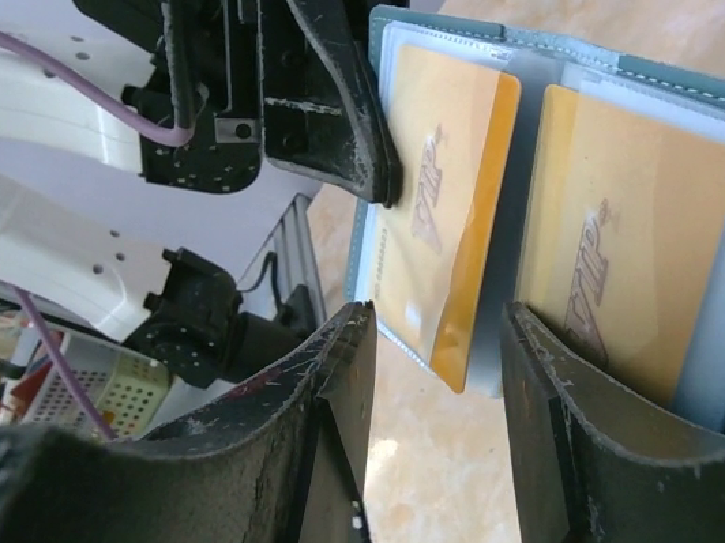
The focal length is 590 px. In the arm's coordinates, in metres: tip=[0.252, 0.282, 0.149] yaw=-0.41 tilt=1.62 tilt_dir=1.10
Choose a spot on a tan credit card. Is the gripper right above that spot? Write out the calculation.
Tan credit card: pixel (633, 180)
Going straight down, the gripper lands at: (462, 327)
Error right in the image ≈ 0.060 m
Error up in the image ≈ -0.003 m
Image right, in the arm's axes = (cos(yaw), sin(yaw)) = (cos(-0.41), sin(-0.41)) = (0.917, -0.399)
Image up, in the arm's axes = (-sin(yaw), cos(yaw)) = (0.399, 0.917)
Move = error right × image right + error up × image up = 0.060 × (0.917, -0.399) + (-0.003) × (0.399, 0.917) = (0.054, -0.027) m
New position = tip + move = (0.252, 0.282) + (0.054, -0.027) = (0.306, 0.255) m
Distance to move = √(0.054² + (-0.027)²) = 0.060 m
Lined up (within 0.02 m)? 0.060 ≥ 0.02, so no
